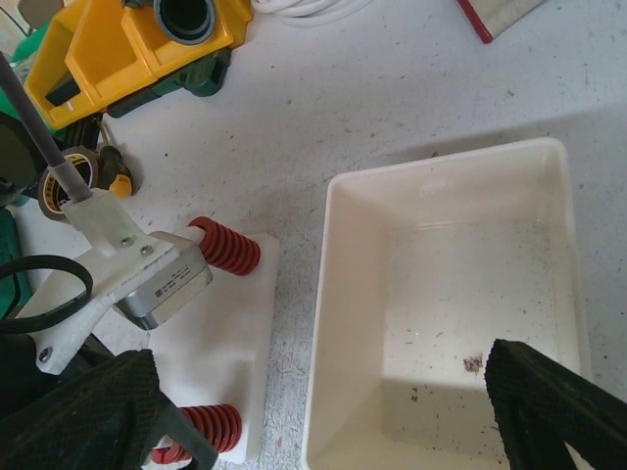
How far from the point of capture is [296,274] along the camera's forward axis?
28.8cm

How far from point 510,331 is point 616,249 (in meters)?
0.066

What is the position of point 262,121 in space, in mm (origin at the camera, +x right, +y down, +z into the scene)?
(-47, -107, 366)

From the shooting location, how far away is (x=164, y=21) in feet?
1.195

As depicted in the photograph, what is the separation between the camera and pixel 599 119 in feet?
0.698

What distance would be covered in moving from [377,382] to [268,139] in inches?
9.12

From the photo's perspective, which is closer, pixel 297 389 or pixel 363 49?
pixel 297 389

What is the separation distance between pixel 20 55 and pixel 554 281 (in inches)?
32.21

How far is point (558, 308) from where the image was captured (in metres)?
0.193

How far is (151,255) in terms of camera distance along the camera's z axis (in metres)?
0.180

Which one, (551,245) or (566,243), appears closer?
(566,243)

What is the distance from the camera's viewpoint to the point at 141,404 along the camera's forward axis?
0.089 metres

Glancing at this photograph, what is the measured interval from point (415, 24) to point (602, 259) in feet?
0.738

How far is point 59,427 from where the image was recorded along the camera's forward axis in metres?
0.062

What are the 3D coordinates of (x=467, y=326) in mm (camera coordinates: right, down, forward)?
(88, 52, 213)

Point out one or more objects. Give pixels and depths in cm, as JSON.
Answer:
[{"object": "white tray", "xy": [333, 323], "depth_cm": 19.3}, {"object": "plate", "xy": [220, 343], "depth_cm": 28.9}]

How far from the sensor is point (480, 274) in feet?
0.717

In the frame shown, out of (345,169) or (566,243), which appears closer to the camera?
(566,243)
